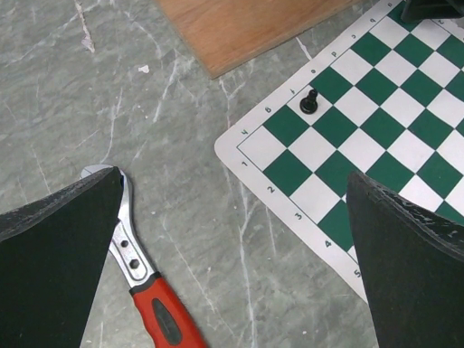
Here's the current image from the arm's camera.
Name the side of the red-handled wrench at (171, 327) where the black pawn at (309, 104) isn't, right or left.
left
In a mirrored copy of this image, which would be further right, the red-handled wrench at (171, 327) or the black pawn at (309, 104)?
the red-handled wrench
